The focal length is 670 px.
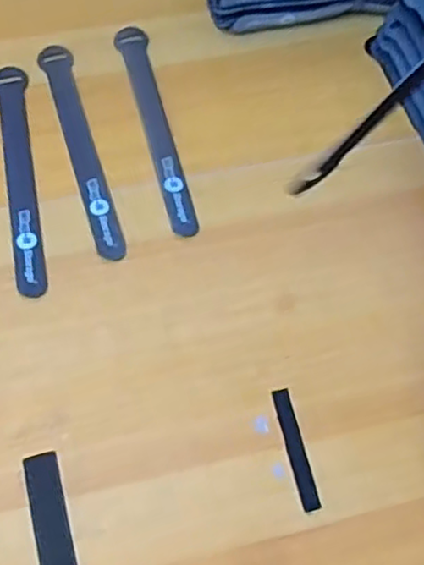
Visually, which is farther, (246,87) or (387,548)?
(246,87)

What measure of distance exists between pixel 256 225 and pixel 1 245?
170mm

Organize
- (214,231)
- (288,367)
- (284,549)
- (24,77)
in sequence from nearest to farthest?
(284,549) < (288,367) < (214,231) < (24,77)

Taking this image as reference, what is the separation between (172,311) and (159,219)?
0.069 m

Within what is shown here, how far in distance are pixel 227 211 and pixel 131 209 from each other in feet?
0.216

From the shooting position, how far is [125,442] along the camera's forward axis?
387 millimetres

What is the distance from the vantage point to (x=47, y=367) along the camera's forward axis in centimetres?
40.6

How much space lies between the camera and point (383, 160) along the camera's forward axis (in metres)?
0.488

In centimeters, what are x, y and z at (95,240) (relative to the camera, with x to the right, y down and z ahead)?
(-7.8, -2.8, 44.6)

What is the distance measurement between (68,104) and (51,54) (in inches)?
2.09

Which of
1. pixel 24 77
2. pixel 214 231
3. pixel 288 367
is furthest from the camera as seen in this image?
pixel 24 77

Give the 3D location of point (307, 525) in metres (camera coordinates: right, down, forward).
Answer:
(0.053, 0.134, 0.371)

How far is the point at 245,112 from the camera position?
0.549 metres

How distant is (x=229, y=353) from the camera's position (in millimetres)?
415

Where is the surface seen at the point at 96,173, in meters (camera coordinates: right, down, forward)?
(-0.082, -0.077, 0.474)

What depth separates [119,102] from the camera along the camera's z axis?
504 millimetres

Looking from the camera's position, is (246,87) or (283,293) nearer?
(283,293)

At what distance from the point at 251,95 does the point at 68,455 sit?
0.325 meters

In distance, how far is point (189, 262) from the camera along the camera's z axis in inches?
17.51

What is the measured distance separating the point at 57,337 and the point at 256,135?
242 mm

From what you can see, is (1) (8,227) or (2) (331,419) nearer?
(2) (331,419)

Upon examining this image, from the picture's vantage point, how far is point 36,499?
0.368 m

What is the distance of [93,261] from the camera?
44.2 cm
